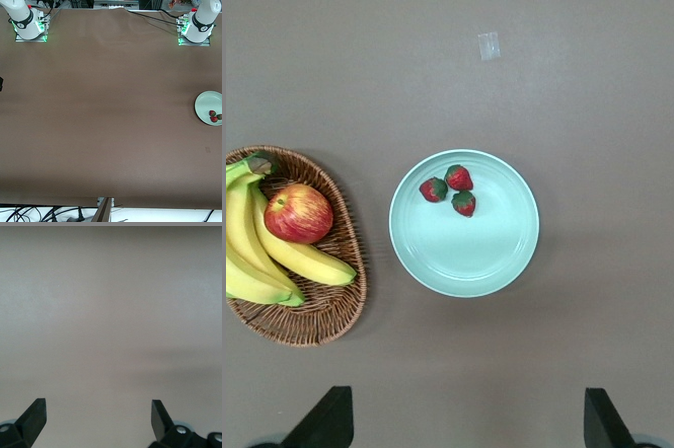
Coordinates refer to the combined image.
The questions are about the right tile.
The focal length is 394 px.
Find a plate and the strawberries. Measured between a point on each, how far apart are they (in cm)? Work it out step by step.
Plate: pixel (472, 253), depth ≈ 54.6 cm
Strawberries: pixel (459, 177), depth ≈ 49.8 cm
Offset across the image ≈ 9.8 cm
Depth offset = 54.6 − 49.8 = 4.8 cm
Distance = √(offset across the image² + depth offset²) = √(9.8² + 4.8²) = 10.9 cm
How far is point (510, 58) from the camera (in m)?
0.488
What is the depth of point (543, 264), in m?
0.551
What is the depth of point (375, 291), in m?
0.568
